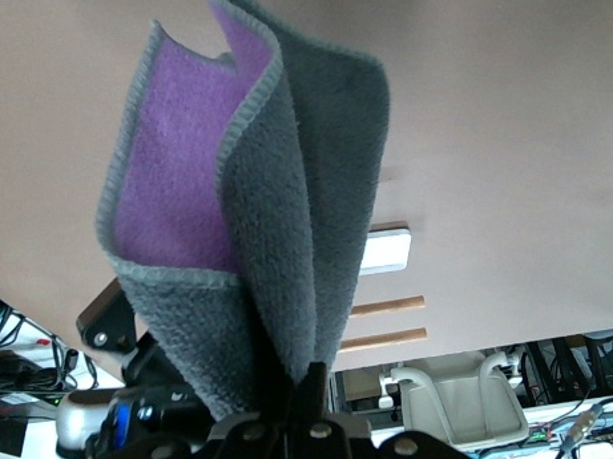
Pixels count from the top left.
Give the 3D distance separating the point at (462, 208) and the point at (388, 226). Use inches. -> approx. 3.9 in
Give the 3D distance separating the point at (5, 273) and the point at (108, 266). Use inches. -> approx. 5.0 in
Give the 3D distance separating the point at (8, 69) and the point at (408, 89). Use inches. -> approx. 13.3 in
i need the depth for the point at (8, 69)
Use inches. -> approx. 16.3 in
Is the point at (388, 226) further back in the scene than the point at (408, 89)? Yes or no? -> yes
Between the point at (462, 208) and the point at (603, 20), which is further from where the shot was taken? -> the point at (462, 208)
Estimate depth: the point at (5, 273). Use inches. -> approx. 27.1 in
